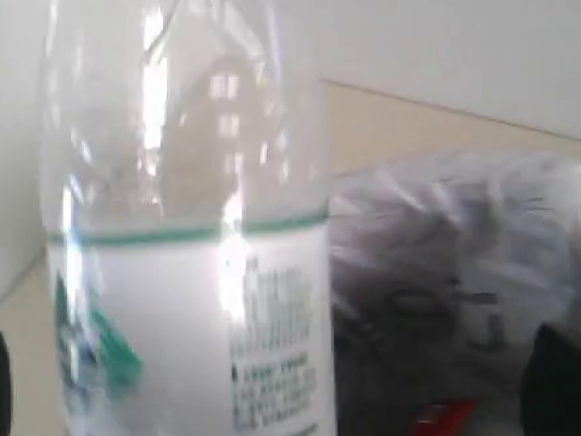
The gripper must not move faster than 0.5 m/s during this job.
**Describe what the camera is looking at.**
A clear plastic bottle with a white and green label stands upright on a beige surface. To its right is a crinkled, shiny plastic bag that looks grey and dark, with a bit of red near the bottom of the view. There are pale walls behind, and the picture is slightly blurry.

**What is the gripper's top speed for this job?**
0.5 m/s

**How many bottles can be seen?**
There is one bottle.

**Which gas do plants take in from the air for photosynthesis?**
Carbon dioxide

**From the camera, how far is the bag seen at (483, 265)?**
~35.0 centimeters

**Say how far the spot at pixel (550, 58) is from the bag seen at (483, 265).**
~24.9 centimeters

**Need depth of the spot at pixel (398, 367) from the camera.**
~44.5 centimeters

